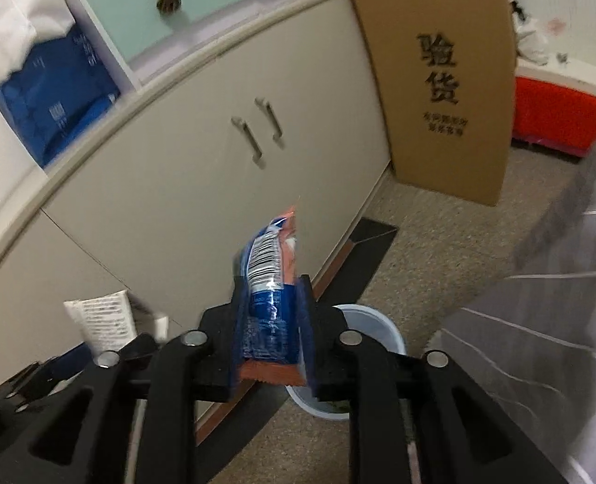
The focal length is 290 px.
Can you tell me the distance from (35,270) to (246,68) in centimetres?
50.9

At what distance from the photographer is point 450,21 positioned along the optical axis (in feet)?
1.60

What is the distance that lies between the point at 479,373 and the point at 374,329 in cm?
40.6

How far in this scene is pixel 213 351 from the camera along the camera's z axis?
0.258ft

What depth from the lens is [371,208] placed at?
3.548ft

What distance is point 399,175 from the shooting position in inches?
42.70

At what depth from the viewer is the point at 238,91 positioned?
469 mm

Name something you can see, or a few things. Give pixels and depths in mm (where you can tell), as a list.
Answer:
- bed (549, 344)
- bin (367, 325)
- cardboard box (442, 79): 652 mm

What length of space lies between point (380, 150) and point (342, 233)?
0.34m

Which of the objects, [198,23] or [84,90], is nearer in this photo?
[84,90]

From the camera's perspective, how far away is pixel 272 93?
531 millimetres

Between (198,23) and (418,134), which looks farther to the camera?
(418,134)

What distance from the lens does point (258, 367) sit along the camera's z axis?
0.376 feet

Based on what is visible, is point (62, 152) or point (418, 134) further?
point (418, 134)

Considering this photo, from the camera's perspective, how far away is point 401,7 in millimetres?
532

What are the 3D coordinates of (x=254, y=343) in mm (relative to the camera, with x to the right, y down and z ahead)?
(-17, 42, 113)

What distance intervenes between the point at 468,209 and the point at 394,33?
65.7 cm

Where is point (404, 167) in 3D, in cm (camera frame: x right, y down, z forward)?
(41.7, -28.0, 103.2)
